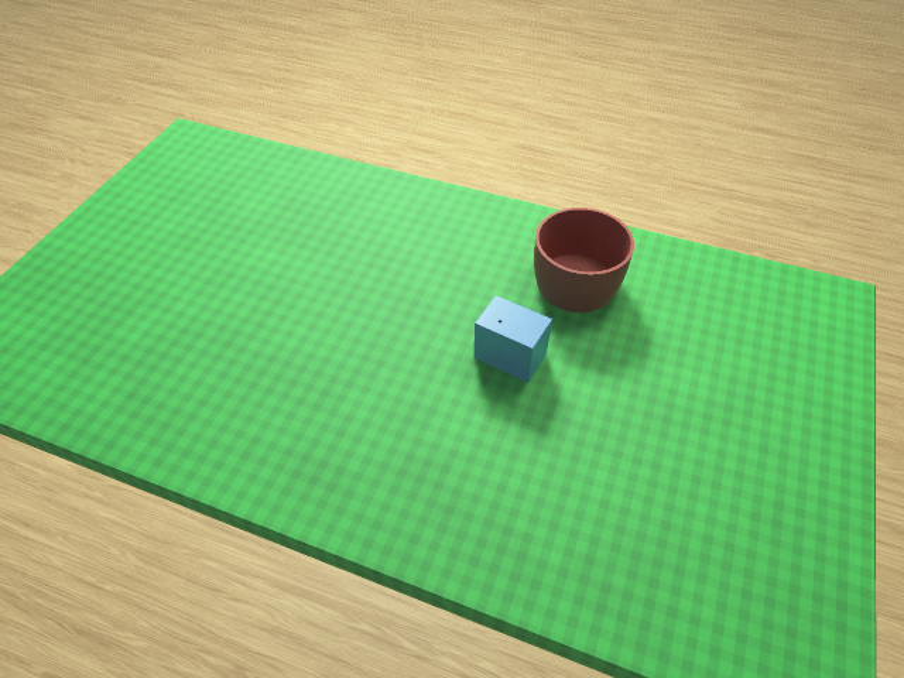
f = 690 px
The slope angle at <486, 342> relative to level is 90°.
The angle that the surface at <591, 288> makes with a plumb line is 3°.
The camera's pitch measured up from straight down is 39°.
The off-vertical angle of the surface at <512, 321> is 90°.
